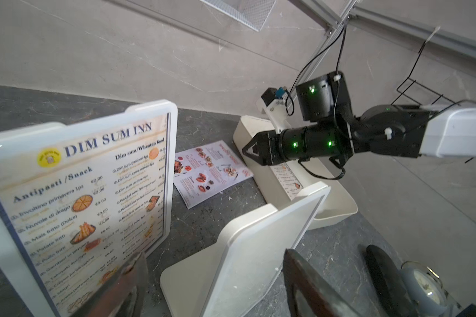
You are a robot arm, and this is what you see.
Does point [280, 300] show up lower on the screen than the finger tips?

Yes.

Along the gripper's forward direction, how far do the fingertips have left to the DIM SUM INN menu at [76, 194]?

Something like 5.9 centimetres.

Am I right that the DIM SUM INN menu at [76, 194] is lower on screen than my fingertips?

No.

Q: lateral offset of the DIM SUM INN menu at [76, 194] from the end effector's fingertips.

Just about 11.2 centimetres to the left.

